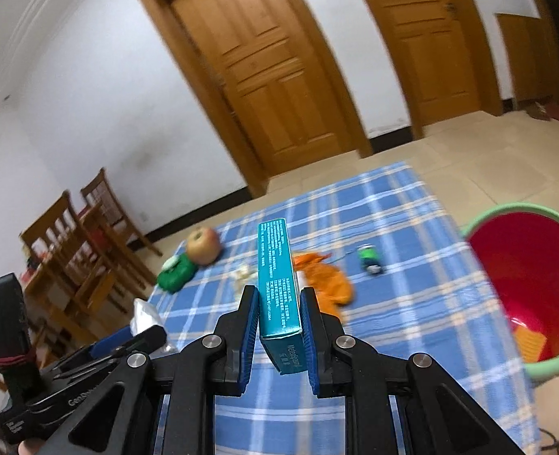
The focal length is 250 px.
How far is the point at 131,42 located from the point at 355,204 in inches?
79.08

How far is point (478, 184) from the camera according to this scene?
0.985m

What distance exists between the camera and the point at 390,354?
7.48 inches

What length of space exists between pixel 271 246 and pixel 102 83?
2241 mm

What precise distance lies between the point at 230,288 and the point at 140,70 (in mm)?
1879

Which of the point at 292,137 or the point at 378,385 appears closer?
the point at 378,385

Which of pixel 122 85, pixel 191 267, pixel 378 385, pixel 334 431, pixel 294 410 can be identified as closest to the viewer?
pixel 378 385

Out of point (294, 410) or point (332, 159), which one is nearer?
point (294, 410)

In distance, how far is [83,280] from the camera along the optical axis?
102.6 centimetres

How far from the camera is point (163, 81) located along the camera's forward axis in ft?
4.763

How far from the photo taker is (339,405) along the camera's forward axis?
0.173 meters

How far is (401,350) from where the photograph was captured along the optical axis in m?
0.187

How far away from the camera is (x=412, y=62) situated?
1413mm

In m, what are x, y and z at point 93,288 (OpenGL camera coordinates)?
(-1.044, -0.342, -1.097)

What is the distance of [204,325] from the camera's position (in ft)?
1.086

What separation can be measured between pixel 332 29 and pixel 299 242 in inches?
61.31

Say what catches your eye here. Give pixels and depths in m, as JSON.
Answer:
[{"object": "teal box", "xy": [277, 284], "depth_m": 0.124}, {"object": "desk", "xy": [409, 316], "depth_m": 0.210}]

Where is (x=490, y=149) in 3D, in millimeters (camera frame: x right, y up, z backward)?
(1341, 499, -1117)
